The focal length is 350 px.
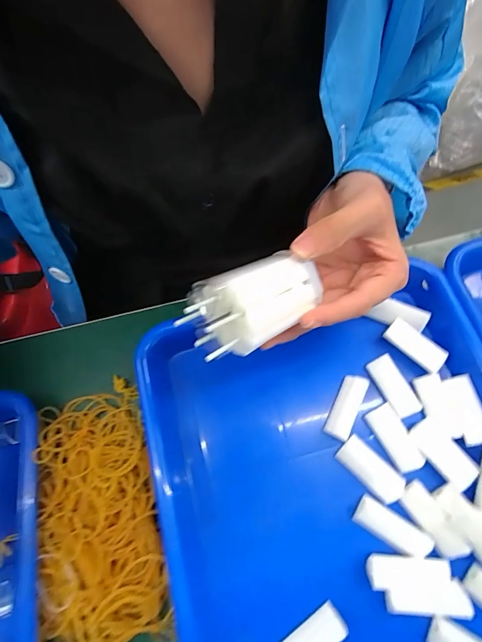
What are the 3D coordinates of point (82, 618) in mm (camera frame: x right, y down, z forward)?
(-101, 189, 224)

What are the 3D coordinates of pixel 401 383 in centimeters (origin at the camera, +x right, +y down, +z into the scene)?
(12.0, 4.7, 26.3)

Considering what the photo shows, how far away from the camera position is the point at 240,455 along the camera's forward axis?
26.6 centimetres

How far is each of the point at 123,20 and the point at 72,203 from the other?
4.32 inches

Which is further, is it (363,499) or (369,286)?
(363,499)

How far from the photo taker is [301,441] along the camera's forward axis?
0.265 metres

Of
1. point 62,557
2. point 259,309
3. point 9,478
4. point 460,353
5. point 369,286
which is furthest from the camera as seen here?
point 9,478

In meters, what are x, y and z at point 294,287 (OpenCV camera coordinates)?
(0.027, -0.017, 0.180)

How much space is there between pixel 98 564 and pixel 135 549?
0.023 metres

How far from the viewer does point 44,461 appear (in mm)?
253

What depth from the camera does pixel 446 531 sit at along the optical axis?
0.223 m

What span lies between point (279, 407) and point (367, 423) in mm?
66

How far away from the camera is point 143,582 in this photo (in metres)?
0.227

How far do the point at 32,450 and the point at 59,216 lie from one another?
169 mm

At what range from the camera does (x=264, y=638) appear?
222 millimetres

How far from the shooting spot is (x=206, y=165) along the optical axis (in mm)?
216

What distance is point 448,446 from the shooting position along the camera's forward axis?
9.57 inches

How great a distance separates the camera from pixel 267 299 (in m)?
0.171

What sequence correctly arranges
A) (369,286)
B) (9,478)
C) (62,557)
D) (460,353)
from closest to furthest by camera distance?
(369,286), (62,557), (460,353), (9,478)

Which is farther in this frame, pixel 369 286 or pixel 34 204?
pixel 34 204

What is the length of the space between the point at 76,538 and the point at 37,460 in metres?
0.061

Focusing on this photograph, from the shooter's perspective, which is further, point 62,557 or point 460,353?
point 460,353

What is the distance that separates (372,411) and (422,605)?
0.116 meters
